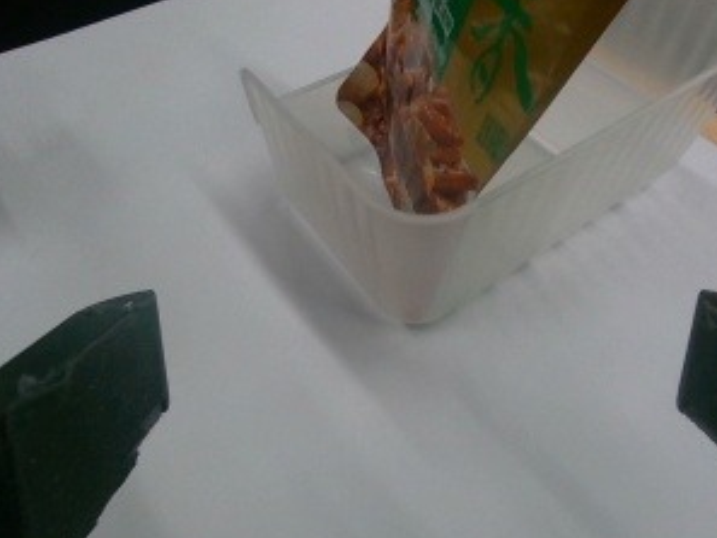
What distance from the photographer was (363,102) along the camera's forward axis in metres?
0.303

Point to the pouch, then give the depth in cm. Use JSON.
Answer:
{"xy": [457, 85], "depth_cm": 19.0}

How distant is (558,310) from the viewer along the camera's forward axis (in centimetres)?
25.9

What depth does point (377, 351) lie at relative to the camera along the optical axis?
24.9 cm

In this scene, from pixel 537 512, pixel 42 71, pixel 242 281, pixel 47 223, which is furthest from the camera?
pixel 42 71

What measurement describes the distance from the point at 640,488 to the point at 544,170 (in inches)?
5.34

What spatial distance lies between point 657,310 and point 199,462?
0.228 meters

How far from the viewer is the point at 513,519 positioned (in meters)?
0.203

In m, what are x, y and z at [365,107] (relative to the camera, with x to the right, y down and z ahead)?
(0.004, -0.094, 0.305)

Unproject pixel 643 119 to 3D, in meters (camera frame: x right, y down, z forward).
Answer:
(0.118, -0.062, 0.213)

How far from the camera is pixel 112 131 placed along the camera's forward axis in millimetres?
349

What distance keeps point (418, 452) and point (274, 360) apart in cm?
7.9

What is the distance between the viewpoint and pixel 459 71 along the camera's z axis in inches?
7.38

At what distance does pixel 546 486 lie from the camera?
0.689ft

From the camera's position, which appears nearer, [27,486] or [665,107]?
[27,486]

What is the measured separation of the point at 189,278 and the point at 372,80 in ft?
0.491

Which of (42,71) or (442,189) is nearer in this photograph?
(442,189)

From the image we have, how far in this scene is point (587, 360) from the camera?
0.795 ft
